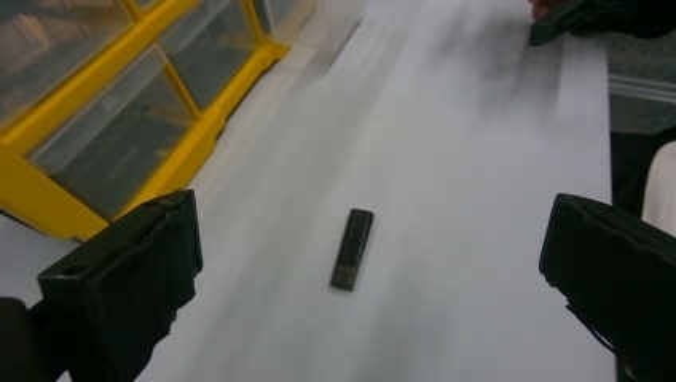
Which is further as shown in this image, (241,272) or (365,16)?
(365,16)

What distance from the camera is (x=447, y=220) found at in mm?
260

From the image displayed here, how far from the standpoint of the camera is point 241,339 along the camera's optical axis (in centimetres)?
22.7

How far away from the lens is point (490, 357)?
0.205 m

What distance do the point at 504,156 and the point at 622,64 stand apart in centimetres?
133.2

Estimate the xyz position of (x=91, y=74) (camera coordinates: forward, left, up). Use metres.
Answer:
(0.213, 0.153, 0.073)

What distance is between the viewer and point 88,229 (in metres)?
0.233

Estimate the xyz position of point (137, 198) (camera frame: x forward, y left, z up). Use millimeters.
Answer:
(274, 160, -5)

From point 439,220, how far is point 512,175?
0.073 metres

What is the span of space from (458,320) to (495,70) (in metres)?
0.255

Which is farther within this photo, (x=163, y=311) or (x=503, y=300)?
(x=503, y=300)

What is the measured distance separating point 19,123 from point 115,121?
0.189ft

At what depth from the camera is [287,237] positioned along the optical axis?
26.7 centimetres

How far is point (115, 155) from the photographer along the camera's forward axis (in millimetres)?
249

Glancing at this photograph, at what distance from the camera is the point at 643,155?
1.112ft

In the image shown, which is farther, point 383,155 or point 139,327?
point 383,155

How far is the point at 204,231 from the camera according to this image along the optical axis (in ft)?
0.914

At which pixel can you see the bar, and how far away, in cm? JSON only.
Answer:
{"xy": [353, 249], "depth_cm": 24.7}
